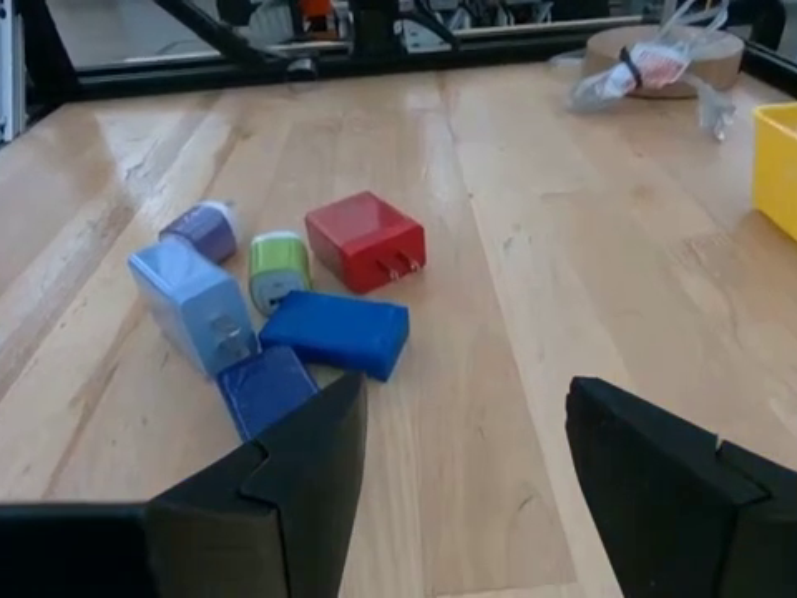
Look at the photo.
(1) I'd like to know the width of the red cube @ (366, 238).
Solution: About 5.9 centimeters
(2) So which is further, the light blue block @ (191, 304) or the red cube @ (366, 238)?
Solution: The red cube
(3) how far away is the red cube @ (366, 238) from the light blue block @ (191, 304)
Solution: About 9.6 centimeters
